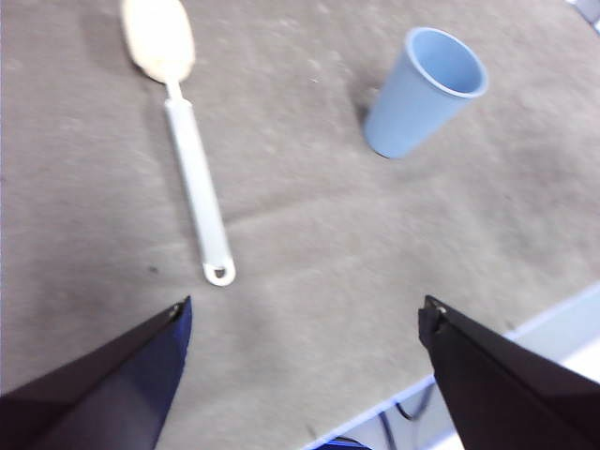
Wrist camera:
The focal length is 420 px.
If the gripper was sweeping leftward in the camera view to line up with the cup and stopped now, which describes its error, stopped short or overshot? overshot
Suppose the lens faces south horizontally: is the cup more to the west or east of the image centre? west
